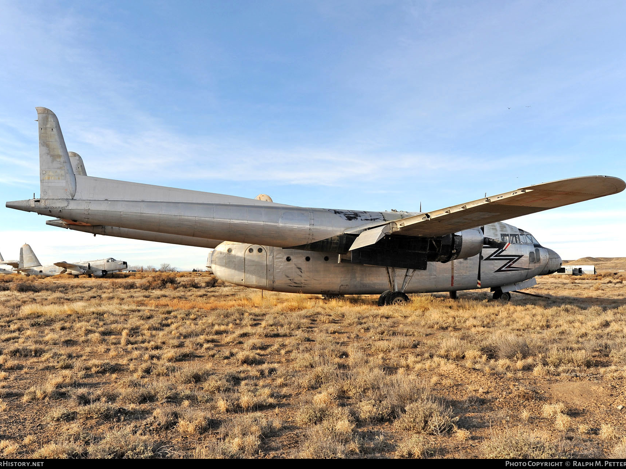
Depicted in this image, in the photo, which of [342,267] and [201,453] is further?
[342,267]

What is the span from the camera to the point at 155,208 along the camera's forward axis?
13468mm

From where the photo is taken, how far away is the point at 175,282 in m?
35.6

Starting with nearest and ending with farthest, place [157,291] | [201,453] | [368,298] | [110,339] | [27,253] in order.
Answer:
[201,453] < [110,339] < [368,298] < [157,291] < [27,253]

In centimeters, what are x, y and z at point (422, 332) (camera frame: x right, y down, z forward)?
(354, 315, 1115)

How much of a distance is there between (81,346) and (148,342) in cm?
185

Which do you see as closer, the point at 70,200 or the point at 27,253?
the point at 70,200

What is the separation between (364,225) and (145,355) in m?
10.9

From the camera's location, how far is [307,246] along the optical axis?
16.1 meters

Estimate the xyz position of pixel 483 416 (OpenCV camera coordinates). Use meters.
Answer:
(2.47, 2.65, 5.02)

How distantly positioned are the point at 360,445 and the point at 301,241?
11921mm

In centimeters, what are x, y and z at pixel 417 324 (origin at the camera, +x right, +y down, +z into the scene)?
(377, 326, 1249)

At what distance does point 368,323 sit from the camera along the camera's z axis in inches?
494

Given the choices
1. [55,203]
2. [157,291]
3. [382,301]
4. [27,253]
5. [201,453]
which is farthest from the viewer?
[27,253]

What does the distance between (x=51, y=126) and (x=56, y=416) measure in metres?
12.1

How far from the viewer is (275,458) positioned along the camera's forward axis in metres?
3.87

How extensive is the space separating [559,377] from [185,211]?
41.5 ft

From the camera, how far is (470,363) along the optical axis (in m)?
7.52

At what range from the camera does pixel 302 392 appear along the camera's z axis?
239 inches

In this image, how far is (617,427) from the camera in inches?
178

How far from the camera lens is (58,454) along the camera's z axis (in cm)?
392

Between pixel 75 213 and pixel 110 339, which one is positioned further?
pixel 75 213

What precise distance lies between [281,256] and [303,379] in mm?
11470
